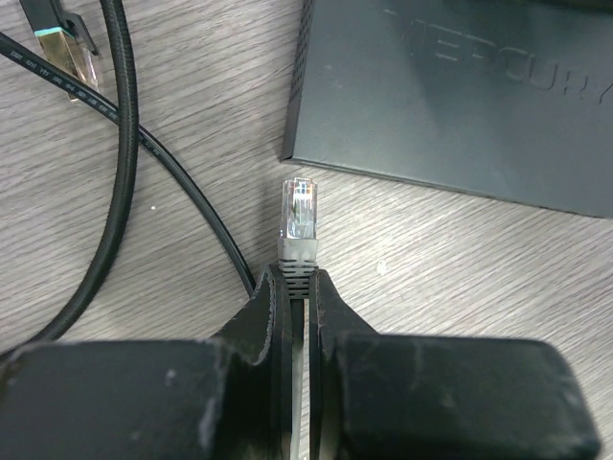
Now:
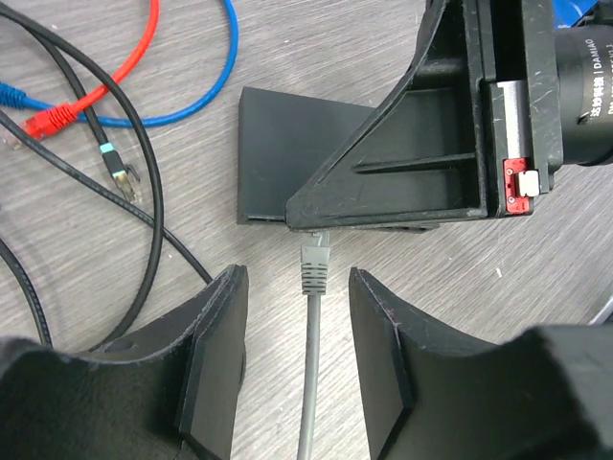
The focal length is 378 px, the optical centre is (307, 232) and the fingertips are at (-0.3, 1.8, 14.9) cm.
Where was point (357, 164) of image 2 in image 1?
out of view
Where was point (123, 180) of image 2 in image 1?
[55, 44]
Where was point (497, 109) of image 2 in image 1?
out of view
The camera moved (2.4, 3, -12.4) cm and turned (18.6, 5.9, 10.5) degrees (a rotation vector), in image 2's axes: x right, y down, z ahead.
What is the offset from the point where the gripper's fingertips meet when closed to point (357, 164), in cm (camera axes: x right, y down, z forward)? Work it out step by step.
Match in image 1: out of view, so can't triangulate
Depth ≈ 16.2 cm
Right of the camera = (x − centre x) × depth / focal length = (357 − 307) × 16.2 / 378 = 2.1 cm
Down from the camera = (y − centre y) × depth / focal length = (164 − 232) × 16.2 / 378 = -2.9 cm
From the fingertips = (right, down, depth) − fingertips = (2.1, -2.9, 16.2) − (-0.3, 1.8, 14.9) = (2.4, -4.7, 1.3) cm
Between the fingers? no
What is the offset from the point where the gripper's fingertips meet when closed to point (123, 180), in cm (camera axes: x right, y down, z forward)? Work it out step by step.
Match in image 1: (55, 44)
Lens distortion: small
Without the rotation = (55, 44) rotated by (-18.6, -5.9, -10.5) degrees = (0, 221)
Parallax in x = 0 − 123 = -123 px
Pixels from centre = 0 − 307 = -307 px
Depth = (focal length × move right − pixels from centre × move ahead) / parallax = (378 × 2.4 − (-307) × (-12.4)) / (-123) = (907.2 − 3806.8) / (-123) = -2899.6 / (-123) = 23.6 cm
Right of the camera = (x − centre x) × depth / focal length = (123 − 307) × 23.6 / 378 = -11.5 cm
Down from the camera = (y − centre y) × depth / focal length = (180 − 232) × 23.6 / 378 = -3.2 cm
From the fingertips = (right, down, depth) − fingertips = (-11.5, -3.2, 23.6) − (-0.3, 1.8, 14.9) = (-11.2, -5.0, 8.7) cm
Between the fingers? no
